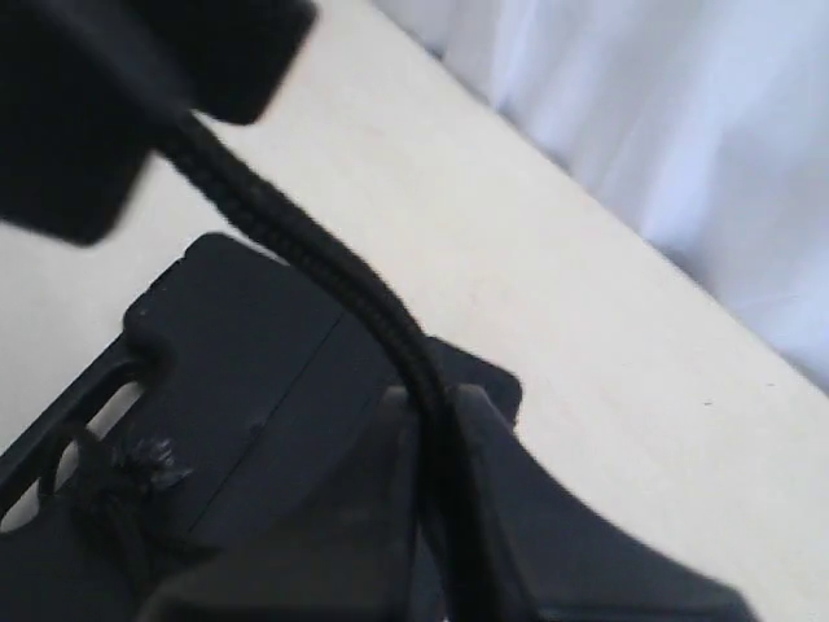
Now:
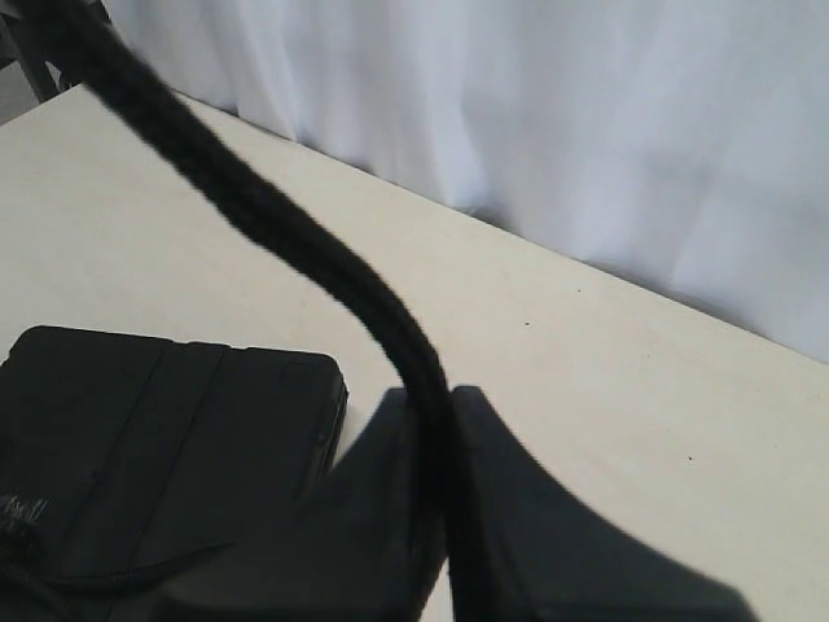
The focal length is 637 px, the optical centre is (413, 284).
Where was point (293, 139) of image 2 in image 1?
[494, 105]
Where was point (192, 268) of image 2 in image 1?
[362, 214]
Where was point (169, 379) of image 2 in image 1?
[346, 343]
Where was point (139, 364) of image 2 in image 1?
[317, 315]
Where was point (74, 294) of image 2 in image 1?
hidden
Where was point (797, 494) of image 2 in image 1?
out of view
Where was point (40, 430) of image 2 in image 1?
[205, 354]
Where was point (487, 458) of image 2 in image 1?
on the gripper
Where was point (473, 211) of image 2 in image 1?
[668, 252]
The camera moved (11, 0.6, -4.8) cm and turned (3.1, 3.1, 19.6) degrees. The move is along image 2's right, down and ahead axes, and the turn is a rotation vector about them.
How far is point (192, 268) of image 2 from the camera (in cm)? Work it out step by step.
In image 1: (362, 214)
Lens distortion: small
With the camera's turn undone = (362, 214) rotated by (-3.1, -3.1, -19.6) degrees = (313, 275)
Shift in x = 313 - 192 = 121 px
Pixels from centre = 313 - 413 = -100 px
Depth = (focal length × move right - pixels from centre × move ahead) / shift = (637 × 11 - (-100) × (-4.8)) / 121 = (7007 - 480) / 121 = 6527 / 121 = 53.9 cm
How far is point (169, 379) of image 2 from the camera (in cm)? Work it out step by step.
In image 1: (346, 343)
Lens distortion: small
With the camera's turn undone = (346, 343) rotated by (-3.1, -3.1, -19.6) degrees = (341, 403)
Shift in x = 341 - 169 = 172 px
Pixels from centre = 341 - 413 = -72 px
Depth = (focal length × move right - pixels from centre × move ahead) / shift = (637 × 11 - (-72) × (-4.8)) / 172 = (7007 - 345.6) / 172 = 6661.4 / 172 = 38.7 cm
